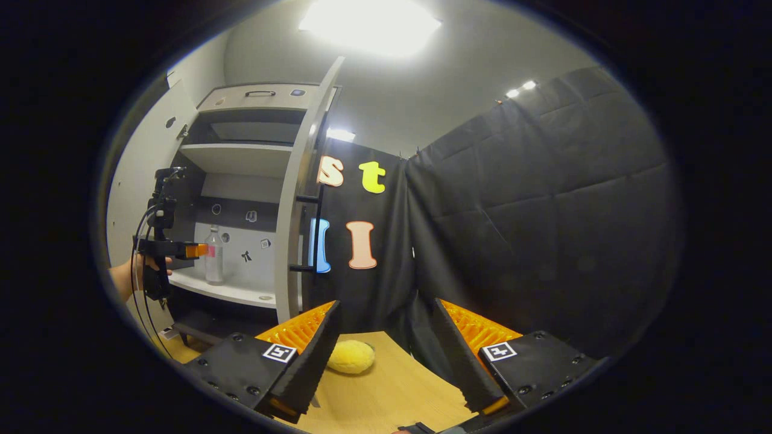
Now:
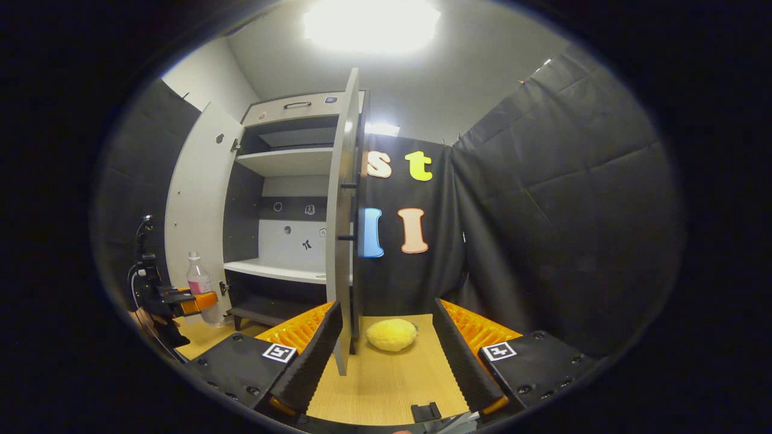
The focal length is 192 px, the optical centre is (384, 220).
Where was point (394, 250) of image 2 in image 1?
[341, 265]
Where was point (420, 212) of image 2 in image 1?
[369, 226]
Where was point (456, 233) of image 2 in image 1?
[406, 250]
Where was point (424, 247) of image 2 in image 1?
[373, 263]
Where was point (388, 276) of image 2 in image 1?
[335, 293]
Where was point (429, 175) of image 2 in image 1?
[382, 187]
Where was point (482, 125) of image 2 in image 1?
[445, 141]
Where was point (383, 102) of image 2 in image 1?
[345, 106]
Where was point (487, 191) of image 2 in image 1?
[442, 209]
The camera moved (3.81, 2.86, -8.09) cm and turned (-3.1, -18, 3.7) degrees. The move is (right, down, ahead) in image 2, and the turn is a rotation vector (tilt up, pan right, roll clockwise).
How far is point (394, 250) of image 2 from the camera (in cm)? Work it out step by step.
Match in image 1: (341, 265)
Lens distortion: too large to triangulate
Estimated depth ≈ 113.6 cm
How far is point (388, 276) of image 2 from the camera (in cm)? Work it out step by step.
Match in image 1: (335, 293)
Lens distortion: too large to triangulate
Estimated depth ≈ 109.4 cm
